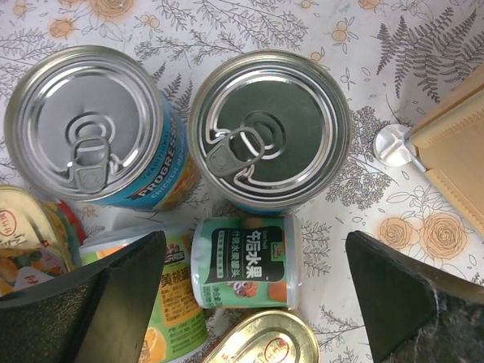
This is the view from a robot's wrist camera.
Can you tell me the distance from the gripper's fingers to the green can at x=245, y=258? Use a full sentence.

The green can at x=245, y=258 lies roughly 5.6 centimeters from the fingertips.

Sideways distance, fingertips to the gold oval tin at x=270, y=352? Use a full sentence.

With respect to the gripper tips, the lateral displacement of the gold oval tin at x=270, y=352 is 0.9 centimeters right.

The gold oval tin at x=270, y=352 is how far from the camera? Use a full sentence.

From the look of it, the gold oval tin at x=270, y=352 is 21.9 centimeters from the camera.

